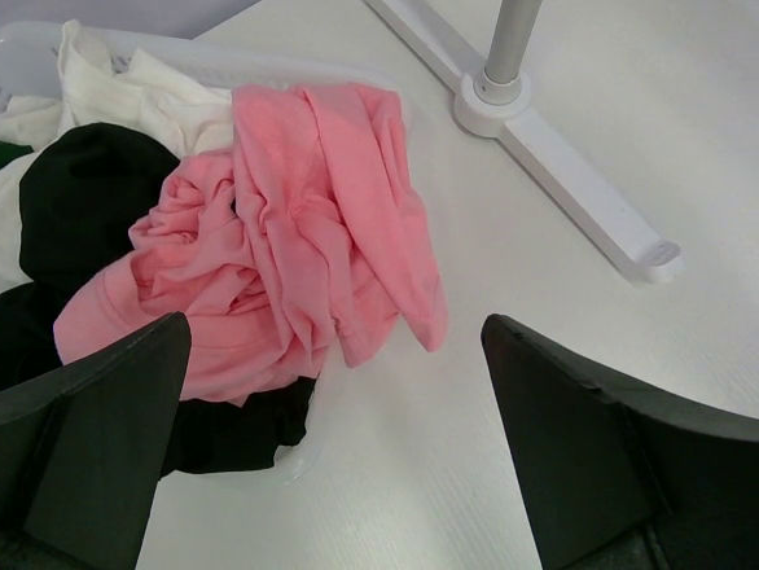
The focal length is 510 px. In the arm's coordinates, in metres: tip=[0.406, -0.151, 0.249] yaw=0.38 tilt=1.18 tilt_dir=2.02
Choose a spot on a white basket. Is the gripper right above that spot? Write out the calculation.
White basket: at (14, 64)
Going straight down, the gripper lands at: (395, 385)
Offset right in the picture ≈ -0.288 m
Offset up in the picture ≈ 0.239 m
Picture right, in the arm's axes = (cos(yaw), sin(yaw)) = (cos(0.38), sin(0.38)) = (0.929, 0.371)
Picture up, in the arm's axes = (-sin(yaw), cos(yaw)) = (-0.371, 0.929)
Move = offset right · picture right + offset up · picture up = -0.288 · (0.929, 0.371) + 0.239 · (-0.371, 0.929) = (-0.356, 0.115) m
Target = tip + move = (0.406, -0.151) + (-0.356, 0.115) = (0.050, -0.036) m
Length of the move = √((-0.356)² + 0.115²) = 0.374 m
Lined up (within 0.02 m)? 0.374 ≥ 0.02, so no
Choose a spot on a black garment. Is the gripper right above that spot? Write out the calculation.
Black garment: at (87, 188)
Going straight down, the gripper lands at: (395, 385)
Offset right in the picture ≈ -0.159 m
Offset up in the picture ≈ 0.096 m
Picture right, in the arm's axes = (cos(yaw), sin(yaw)) = (cos(0.38), sin(0.38)) = (0.929, 0.371)
Picture up, in the arm's axes = (-sin(yaw), cos(yaw)) = (-0.371, 0.929)
Move = offset right · picture right + offset up · picture up = -0.159 · (0.929, 0.371) + 0.096 · (-0.371, 0.929) = (-0.183, 0.030) m
Target = tip + move = (0.406, -0.151) + (-0.183, 0.030) = (0.223, -0.121) m
Length of the move = √((-0.183)² + 0.030²) = 0.185 m
Lined up (within 0.02 m)? 0.185 ≥ 0.02, so no
